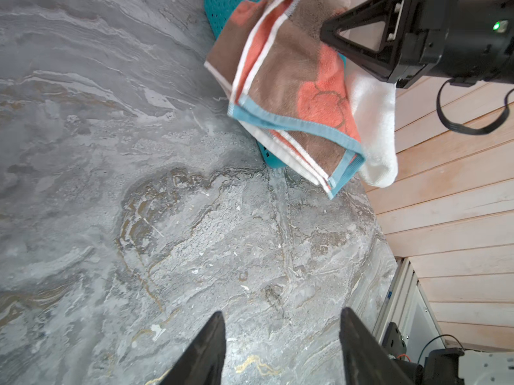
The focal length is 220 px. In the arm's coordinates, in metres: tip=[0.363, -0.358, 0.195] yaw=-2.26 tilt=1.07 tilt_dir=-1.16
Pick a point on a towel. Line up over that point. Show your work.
Towel: pixel (279, 73)
Going straight down, the gripper lands at: (167, 311)
Offset right in the picture ~ 0.035 m
Offset up in the picture ~ 0.220 m
Picture right, in the arm's axes = (cos(yaw), sin(yaw)) = (cos(-2.26), sin(-2.26)) = (-0.636, -0.772)
Picture up, in the arm's axes = (-sin(yaw), cos(yaw)) = (0.772, -0.636)
Move = offset right * picture right + offset up * picture up = 0.035 * (-0.636, -0.772) + 0.220 * (0.772, -0.636) = (0.148, -0.167) m
Target = tip + move = (0.363, -0.358) + (0.148, -0.167) = (0.511, -0.525) m
Length of the move = sqrt(0.148**2 + (-0.167)**2) = 0.223 m
Already lined up (within 0.02 m)? 0.223 >= 0.02, so no
